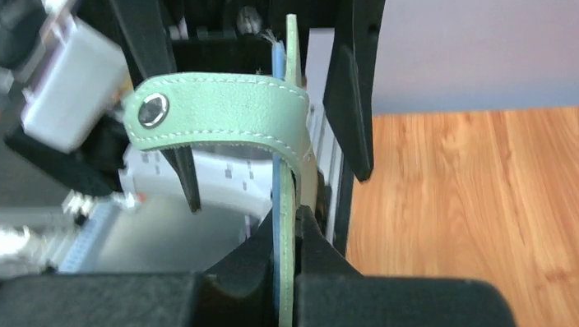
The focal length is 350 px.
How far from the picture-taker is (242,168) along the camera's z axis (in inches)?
18.58

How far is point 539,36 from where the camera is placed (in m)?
0.548

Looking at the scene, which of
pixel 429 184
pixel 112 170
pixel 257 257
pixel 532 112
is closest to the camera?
pixel 257 257

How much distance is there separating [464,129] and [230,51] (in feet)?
1.902

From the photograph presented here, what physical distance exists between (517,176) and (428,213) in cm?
16.2

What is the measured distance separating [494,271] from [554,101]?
1.205 ft

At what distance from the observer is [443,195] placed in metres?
0.572

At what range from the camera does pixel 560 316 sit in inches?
16.34

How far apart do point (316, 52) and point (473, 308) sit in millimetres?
665

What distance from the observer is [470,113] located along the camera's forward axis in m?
0.676

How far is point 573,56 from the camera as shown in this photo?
559 millimetres

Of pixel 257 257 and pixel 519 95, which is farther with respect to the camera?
pixel 519 95

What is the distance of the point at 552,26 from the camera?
0.534m

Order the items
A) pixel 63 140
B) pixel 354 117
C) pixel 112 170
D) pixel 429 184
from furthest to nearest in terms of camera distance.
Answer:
pixel 429 184 → pixel 112 170 → pixel 63 140 → pixel 354 117

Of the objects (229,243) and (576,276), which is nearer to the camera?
(576,276)

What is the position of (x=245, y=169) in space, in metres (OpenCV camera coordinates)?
(-0.058, 0.008, 0.472)

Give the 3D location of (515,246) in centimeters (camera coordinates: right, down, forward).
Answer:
(32.4, 11.8, 48.6)

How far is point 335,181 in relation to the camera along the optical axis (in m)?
0.652

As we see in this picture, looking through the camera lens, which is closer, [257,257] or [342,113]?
[257,257]

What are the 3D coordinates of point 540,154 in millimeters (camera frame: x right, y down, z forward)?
(425, -15, 572)

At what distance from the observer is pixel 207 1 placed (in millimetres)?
191

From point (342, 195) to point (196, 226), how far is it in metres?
0.278

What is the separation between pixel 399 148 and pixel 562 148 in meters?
0.269
